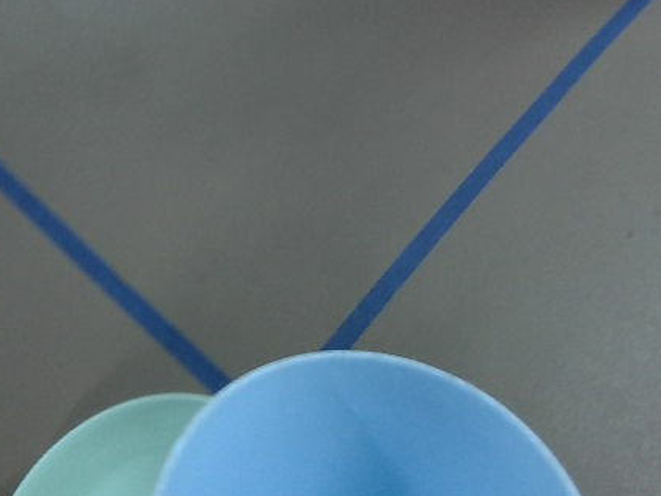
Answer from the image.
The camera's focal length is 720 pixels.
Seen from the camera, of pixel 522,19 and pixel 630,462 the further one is pixel 522,19.
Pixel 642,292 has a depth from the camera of 35cm.
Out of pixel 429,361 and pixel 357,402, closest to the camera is pixel 357,402.
